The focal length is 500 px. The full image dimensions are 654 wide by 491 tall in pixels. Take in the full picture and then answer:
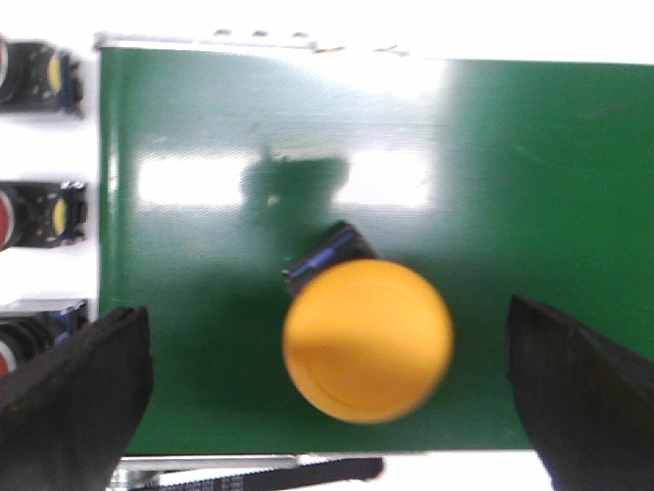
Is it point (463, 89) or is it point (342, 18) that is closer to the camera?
point (463, 89)

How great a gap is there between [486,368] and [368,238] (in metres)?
0.067

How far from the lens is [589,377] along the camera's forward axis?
7.7 centimetres

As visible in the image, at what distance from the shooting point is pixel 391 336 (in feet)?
0.368

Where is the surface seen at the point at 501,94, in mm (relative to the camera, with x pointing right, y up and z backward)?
(63, 47, -183)

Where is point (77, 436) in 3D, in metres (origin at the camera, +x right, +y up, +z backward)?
(-0.036, -0.031, -0.073)

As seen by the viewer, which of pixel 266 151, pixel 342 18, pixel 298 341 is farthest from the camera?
pixel 342 18

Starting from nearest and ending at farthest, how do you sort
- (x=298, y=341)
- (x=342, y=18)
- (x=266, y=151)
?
(x=298, y=341)
(x=266, y=151)
(x=342, y=18)

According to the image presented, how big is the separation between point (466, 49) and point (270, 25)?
0.097 meters

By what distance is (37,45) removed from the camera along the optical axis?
0.205 metres

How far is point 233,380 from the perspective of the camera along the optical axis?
0.188 meters

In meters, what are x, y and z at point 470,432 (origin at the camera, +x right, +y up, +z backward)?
(0.055, -0.080, -0.194)

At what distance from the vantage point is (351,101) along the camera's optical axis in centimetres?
18.2

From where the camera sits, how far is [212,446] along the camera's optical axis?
0.189m

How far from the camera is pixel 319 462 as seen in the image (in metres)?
0.214

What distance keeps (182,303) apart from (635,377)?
15.1 cm

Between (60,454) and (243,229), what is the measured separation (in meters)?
0.119

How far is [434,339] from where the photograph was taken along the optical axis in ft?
0.374

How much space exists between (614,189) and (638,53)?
0.106 metres

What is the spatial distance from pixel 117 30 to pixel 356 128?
13.6cm

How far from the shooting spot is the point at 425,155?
185 millimetres

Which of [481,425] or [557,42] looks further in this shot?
[557,42]

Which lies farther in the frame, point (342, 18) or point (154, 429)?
point (342, 18)
